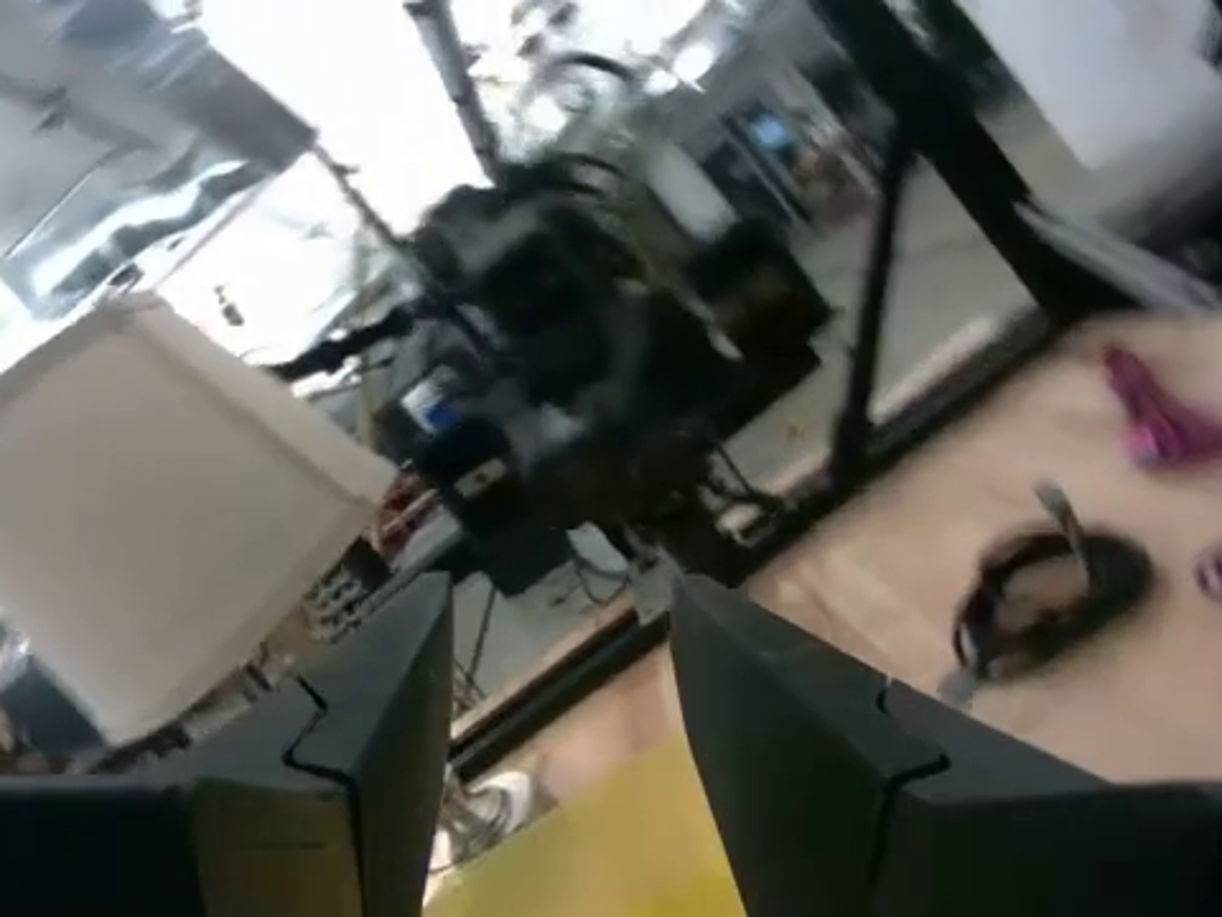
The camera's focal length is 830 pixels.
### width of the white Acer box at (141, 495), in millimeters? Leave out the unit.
220

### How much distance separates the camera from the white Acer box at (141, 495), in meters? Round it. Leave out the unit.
0.50

